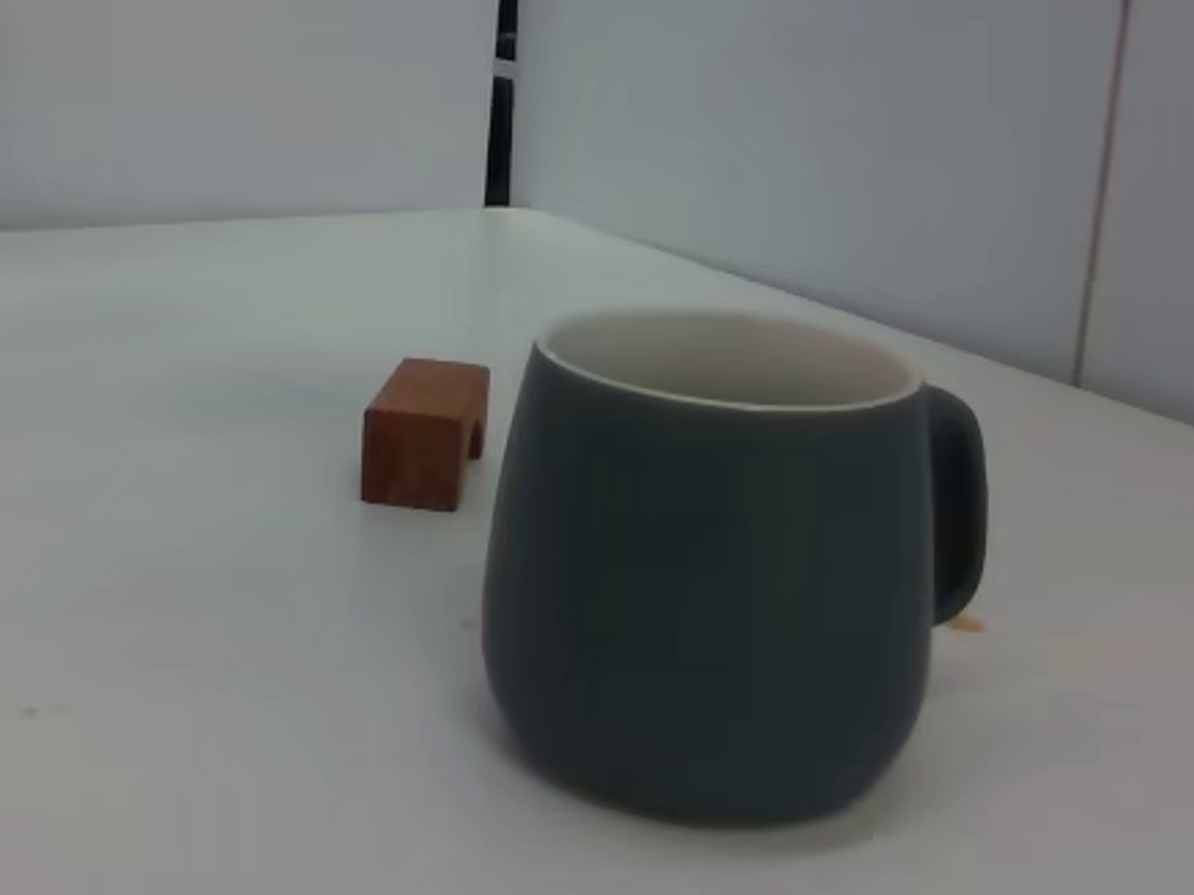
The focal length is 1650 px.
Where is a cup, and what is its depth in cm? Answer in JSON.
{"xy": [713, 562], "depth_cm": 31.3}
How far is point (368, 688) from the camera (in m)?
0.38
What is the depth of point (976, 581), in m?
0.38
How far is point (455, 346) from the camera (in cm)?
68.7
